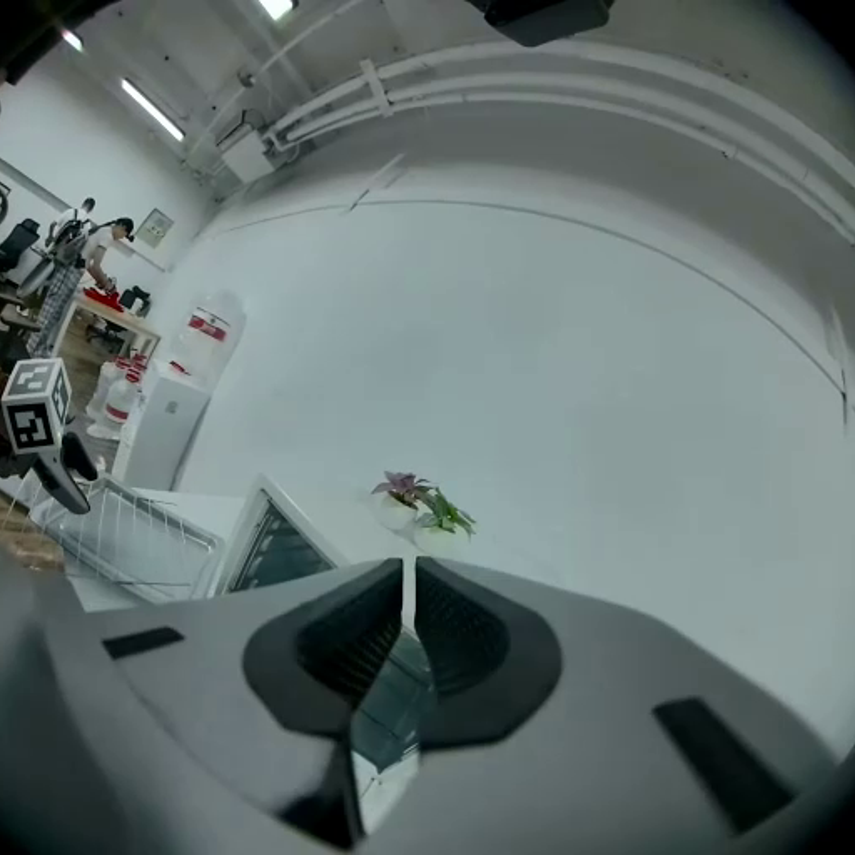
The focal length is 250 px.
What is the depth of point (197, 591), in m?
0.288
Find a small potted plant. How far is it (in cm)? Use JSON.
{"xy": [401, 491], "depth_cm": 33.2}
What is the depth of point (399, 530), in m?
0.336
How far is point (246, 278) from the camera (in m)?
1.367
